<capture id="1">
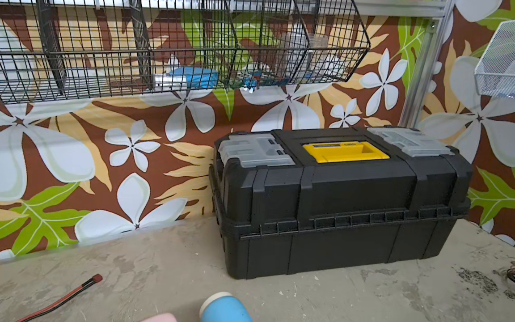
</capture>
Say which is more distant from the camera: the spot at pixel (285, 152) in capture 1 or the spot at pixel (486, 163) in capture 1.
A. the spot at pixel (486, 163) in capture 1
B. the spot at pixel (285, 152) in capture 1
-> A
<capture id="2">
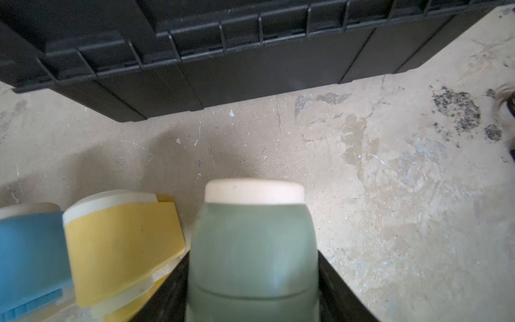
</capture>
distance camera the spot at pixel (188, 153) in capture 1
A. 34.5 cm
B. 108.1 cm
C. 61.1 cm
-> C
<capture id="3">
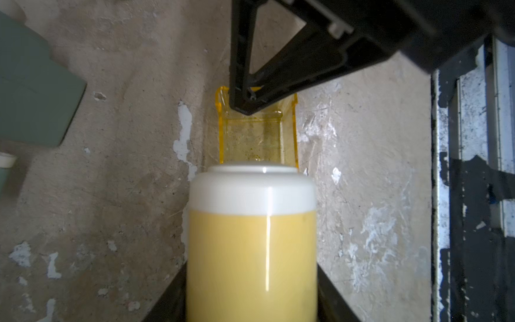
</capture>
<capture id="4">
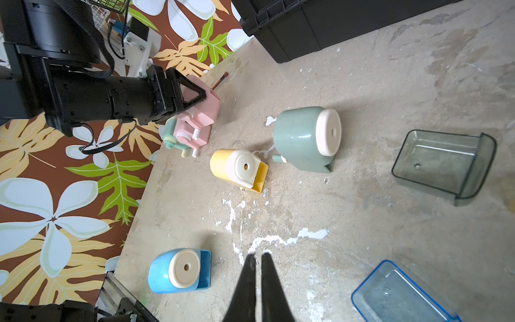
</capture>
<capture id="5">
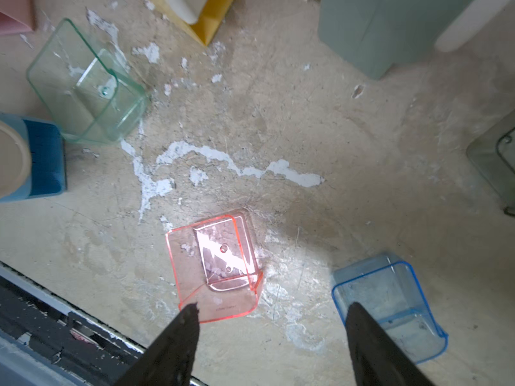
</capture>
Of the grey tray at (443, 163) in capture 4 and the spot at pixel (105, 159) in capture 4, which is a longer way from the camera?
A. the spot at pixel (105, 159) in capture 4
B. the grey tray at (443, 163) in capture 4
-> A
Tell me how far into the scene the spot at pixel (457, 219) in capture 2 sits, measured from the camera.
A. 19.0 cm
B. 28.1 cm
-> A
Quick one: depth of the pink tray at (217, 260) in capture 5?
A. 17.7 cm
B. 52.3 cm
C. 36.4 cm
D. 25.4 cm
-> A
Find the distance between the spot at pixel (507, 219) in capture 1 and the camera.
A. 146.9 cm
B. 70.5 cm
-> B
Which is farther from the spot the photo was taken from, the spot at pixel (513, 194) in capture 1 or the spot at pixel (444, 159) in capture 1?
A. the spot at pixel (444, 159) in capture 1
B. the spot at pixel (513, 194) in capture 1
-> B
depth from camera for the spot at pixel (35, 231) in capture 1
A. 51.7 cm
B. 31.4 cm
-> A
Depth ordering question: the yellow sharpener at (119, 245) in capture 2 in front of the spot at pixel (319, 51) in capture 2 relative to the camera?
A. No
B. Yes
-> B
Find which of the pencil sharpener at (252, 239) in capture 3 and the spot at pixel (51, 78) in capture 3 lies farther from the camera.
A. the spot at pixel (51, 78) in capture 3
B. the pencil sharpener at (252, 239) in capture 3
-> A
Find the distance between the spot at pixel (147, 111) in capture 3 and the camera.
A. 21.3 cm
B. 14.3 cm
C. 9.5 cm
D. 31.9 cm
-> B
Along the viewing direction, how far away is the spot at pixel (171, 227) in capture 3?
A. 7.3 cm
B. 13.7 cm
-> B
